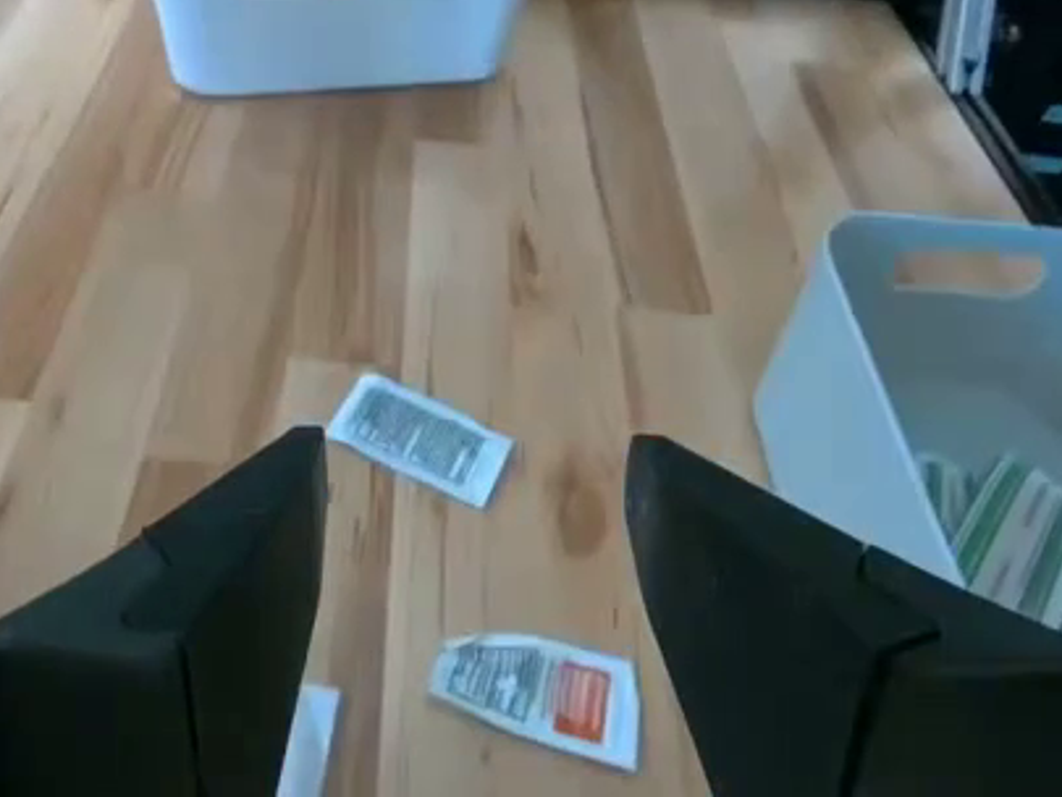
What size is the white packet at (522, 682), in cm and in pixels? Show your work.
Physical size ≈ 6.2 cm
Edge pixels: (439, 657), (637, 718)
Size in the image = sqrt((637 - 439)^2 + (718 - 657)^2) = 207 px
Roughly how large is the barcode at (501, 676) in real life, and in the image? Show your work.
Physical size ≈ 2.7 cm
Edge pixels: (454, 661), (538, 689)
Size in the image = sqrt((538 - 454)^2 + (689 - 661)^2) = 89 px
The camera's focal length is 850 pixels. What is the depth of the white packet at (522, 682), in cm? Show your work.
Depth = focal length * physical size / size in the image = 850 * 6.2 / 207 = 25.5 cm
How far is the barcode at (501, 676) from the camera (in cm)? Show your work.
Depth = focal length * physical size / size in the image = 850 * 2.7 / 89 = 25.8 cm
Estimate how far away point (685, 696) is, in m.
0.091
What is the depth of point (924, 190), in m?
0.438
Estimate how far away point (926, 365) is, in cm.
33.9
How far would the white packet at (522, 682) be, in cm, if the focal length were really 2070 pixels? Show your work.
Depth = focal length * physical size / size in the image = 2070 * 6.2 / 207 = 62.0 cm
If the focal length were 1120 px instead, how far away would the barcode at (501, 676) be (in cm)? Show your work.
Depth = focal length * physical size / size in the image = 1120 * 2.7 / 89 = 34.0 cm
